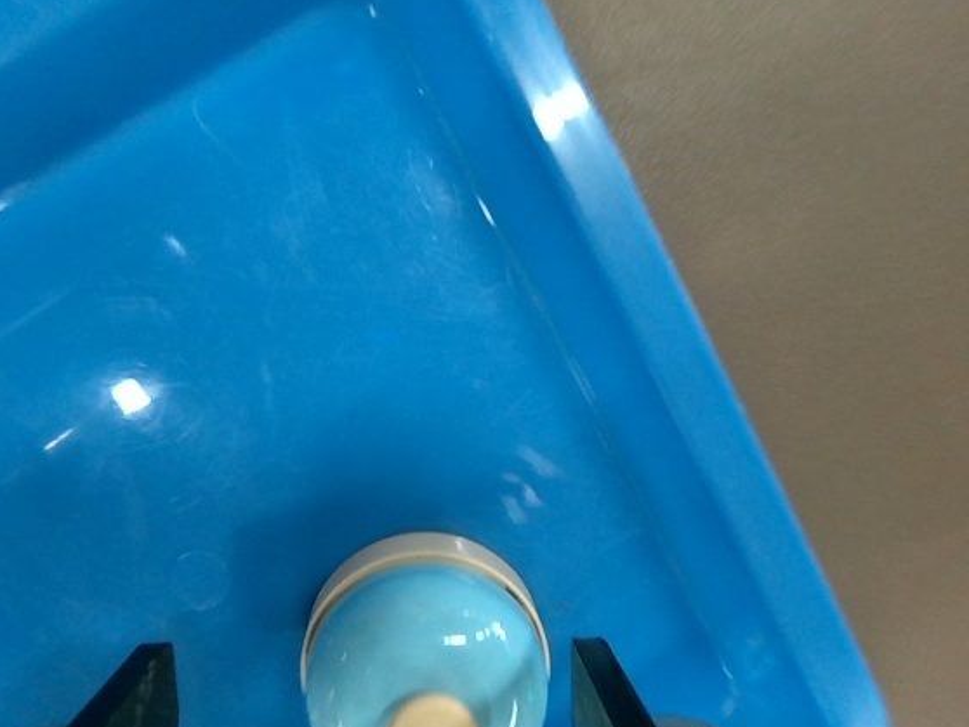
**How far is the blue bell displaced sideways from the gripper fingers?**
0.5 in to the right

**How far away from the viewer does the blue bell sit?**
5.7 in

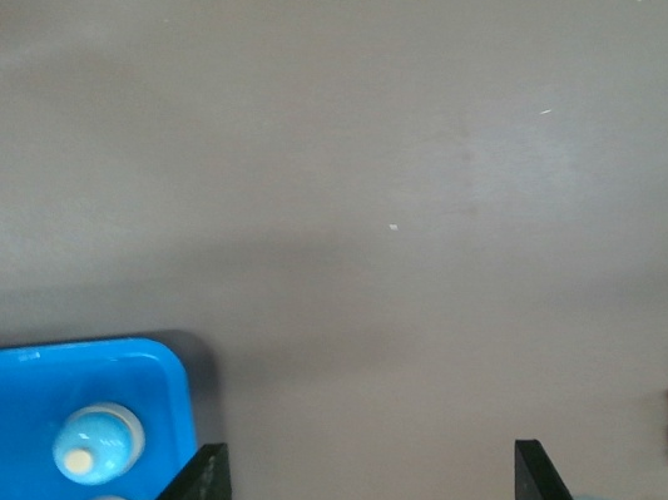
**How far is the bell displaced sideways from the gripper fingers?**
9.1 in to the left

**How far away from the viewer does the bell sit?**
15.1 in

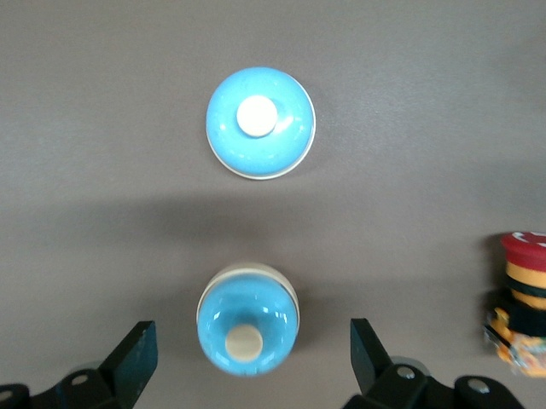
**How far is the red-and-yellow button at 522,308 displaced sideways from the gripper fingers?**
5.8 in to the right

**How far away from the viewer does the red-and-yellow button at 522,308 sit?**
7.1 in

